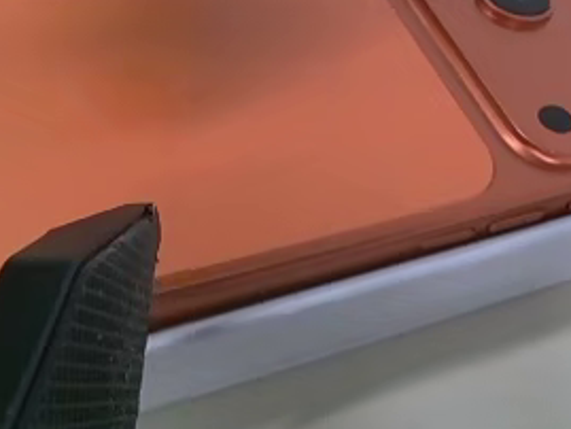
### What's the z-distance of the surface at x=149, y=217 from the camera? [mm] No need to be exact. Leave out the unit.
103

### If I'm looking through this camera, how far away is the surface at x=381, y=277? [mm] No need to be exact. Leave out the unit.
137

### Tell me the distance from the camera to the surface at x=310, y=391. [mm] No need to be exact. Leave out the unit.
148

